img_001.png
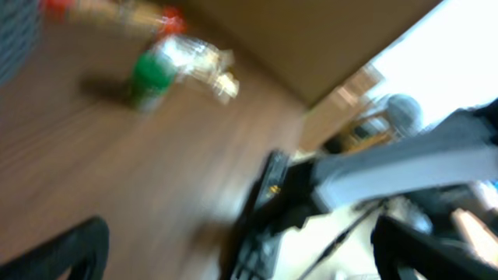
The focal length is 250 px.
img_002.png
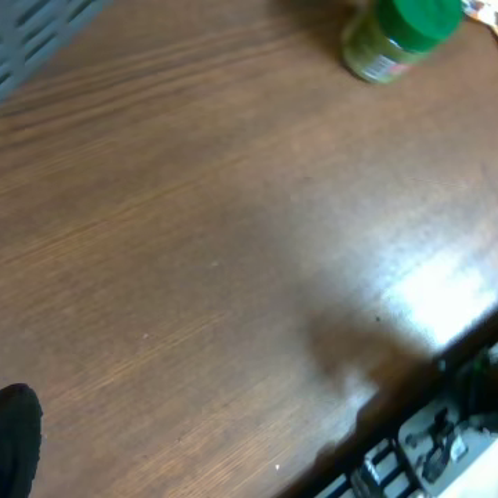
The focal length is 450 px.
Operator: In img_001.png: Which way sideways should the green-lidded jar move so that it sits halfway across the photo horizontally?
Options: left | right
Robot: right
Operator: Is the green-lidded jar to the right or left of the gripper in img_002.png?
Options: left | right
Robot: right
